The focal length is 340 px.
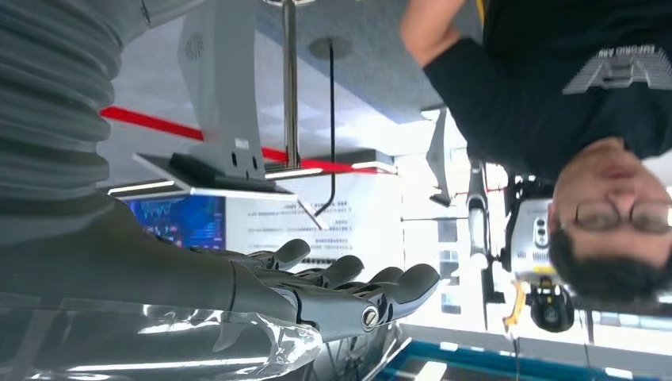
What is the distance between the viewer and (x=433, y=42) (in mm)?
634

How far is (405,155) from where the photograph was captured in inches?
233.10

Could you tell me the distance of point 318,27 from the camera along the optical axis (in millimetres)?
2101

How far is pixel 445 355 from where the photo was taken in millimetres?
3613

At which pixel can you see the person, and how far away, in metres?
(586, 104), 0.616 metres

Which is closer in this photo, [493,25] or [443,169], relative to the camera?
[493,25]

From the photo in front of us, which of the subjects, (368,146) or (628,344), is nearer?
(628,344)

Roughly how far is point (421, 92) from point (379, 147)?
2.29 m

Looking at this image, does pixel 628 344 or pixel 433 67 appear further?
pixel 628 344

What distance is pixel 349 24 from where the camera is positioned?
6.775 feet

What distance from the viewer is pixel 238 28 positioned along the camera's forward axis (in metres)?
1.28

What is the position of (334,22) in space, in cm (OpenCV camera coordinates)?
(-1.1, -103.7, 205.0)

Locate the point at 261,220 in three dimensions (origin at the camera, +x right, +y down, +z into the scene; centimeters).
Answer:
(-114.1, 39.3, 528.6)

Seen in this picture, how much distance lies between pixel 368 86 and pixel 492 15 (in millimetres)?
2445

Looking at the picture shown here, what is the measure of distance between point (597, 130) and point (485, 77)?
225 mm

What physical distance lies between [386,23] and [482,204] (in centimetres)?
121.9

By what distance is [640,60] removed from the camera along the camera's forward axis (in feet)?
1.97

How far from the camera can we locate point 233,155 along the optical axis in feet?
3.85
